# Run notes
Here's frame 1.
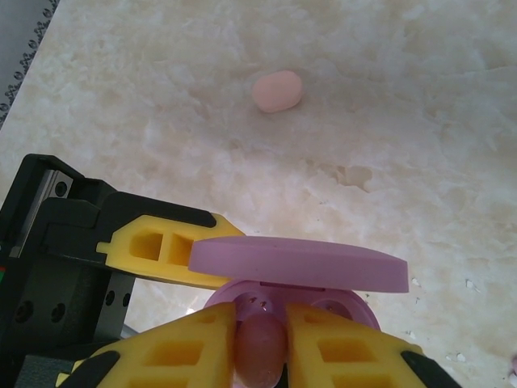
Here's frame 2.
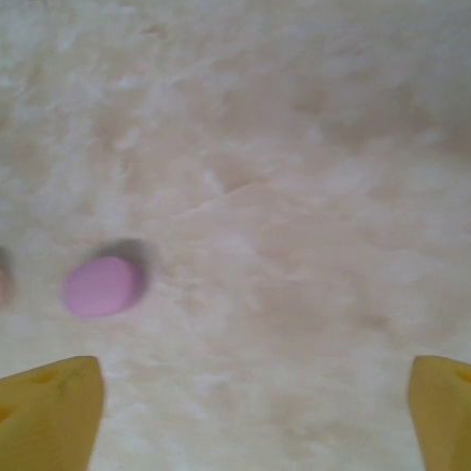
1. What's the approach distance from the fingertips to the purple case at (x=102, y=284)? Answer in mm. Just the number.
182
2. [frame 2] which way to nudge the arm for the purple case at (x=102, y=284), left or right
left
